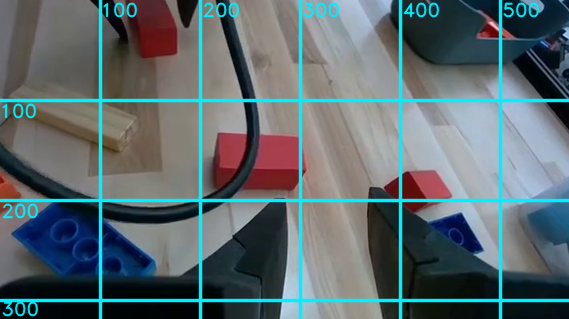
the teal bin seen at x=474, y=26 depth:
0.334 m.
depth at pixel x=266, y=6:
0.361 m.
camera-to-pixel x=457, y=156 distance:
0.315 m.
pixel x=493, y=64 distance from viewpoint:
0.439 m.
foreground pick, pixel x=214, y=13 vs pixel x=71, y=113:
Pixel x=71, y=113.
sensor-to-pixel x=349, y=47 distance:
0.363 m.
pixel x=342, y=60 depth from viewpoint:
0.346 m.
